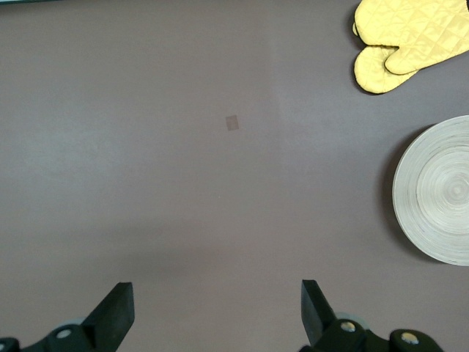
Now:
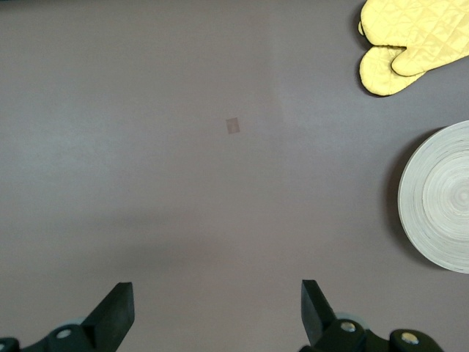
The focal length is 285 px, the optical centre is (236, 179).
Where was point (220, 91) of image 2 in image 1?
[220, 89]
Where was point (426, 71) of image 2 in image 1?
[418, 70]
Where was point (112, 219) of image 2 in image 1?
[114, 214]
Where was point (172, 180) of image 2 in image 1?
[173, 176]
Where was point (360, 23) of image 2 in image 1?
[355, 24]
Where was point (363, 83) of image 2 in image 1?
[357, 81]
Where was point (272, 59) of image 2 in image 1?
[269, 59]
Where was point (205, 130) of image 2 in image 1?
[205, 127]
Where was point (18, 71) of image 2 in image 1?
[25, 71]
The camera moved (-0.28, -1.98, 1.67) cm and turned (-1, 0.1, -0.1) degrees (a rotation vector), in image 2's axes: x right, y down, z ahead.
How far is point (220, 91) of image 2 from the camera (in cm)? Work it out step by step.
Same point in image 1: (220, 89)
Lens distortion: small
Without the rotation = (220, 89) rotated by (1, -0.1, 0.1) degrees = (220, 83)
Disparity in y = 83 - 91 = -8 px, too small to triangulate
Depth ~ 57.1 cm
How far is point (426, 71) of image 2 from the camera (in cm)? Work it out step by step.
Same point in image 1: (418, 70)
Lens distortion: small
Without the rotation = (418, 70) rotated by (1, -0.1, 0.1) degrees = (419, 65)
Disparity in x = 419 - 426 = -7 px, too small to triangulate
Depth ~ 55.1 cm
